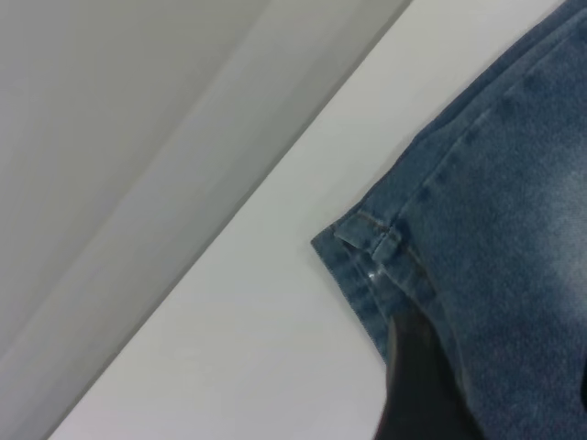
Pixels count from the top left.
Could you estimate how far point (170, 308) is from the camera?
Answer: roughly 363 mm
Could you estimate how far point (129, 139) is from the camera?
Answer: roughly 342 mm
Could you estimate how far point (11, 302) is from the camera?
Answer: roughly 364 mm
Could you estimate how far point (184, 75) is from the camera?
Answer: roughly 334 mm
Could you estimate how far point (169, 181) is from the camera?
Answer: roughly 373 mm
